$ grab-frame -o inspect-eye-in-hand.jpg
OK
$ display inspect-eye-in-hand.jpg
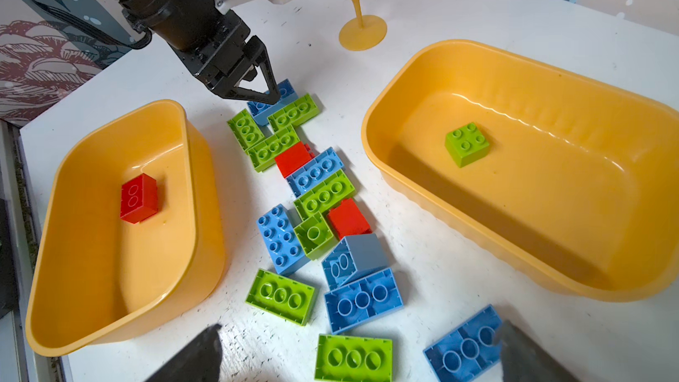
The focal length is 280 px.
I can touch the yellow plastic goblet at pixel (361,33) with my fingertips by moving 0.6 centimetres to the right, 8.2 centimetres up and 41.1 centimetres forward.
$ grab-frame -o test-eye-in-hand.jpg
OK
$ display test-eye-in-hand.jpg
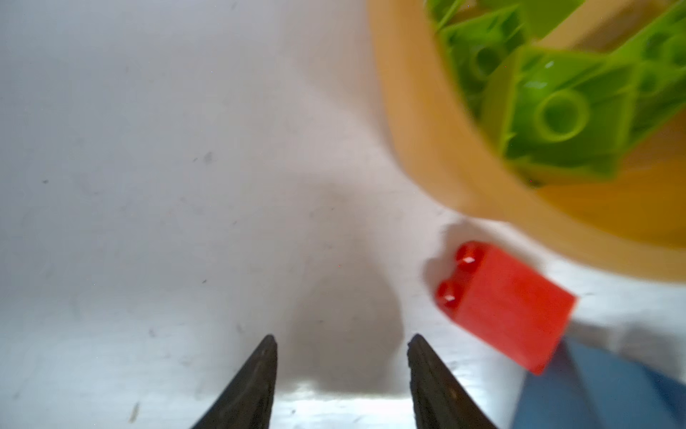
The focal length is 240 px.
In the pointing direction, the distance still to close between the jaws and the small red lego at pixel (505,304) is 0.5 centimetres.
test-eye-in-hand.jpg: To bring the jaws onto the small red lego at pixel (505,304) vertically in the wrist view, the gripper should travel 1.6 centimetres up.
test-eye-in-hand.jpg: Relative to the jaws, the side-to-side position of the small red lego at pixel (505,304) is 6.3 centimetres to the right.
